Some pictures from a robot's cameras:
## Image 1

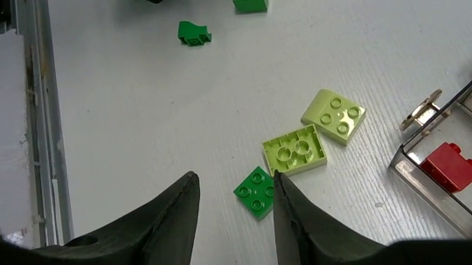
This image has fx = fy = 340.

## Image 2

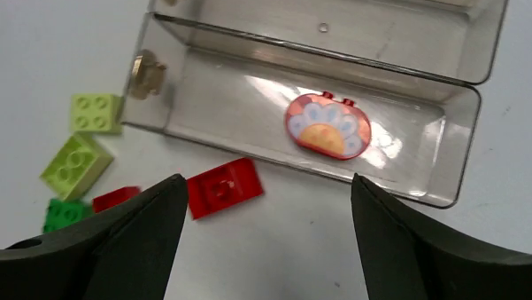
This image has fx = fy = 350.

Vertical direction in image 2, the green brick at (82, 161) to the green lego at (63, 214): down.
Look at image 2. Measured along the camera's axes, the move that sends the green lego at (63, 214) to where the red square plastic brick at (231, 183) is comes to 13.6 centimetres to the right, 2.6 centimetres up and 1.6 centimetres back.
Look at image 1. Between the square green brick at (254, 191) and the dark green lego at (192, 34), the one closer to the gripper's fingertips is the square green brick.
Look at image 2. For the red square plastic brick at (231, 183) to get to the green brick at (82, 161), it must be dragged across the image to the left.
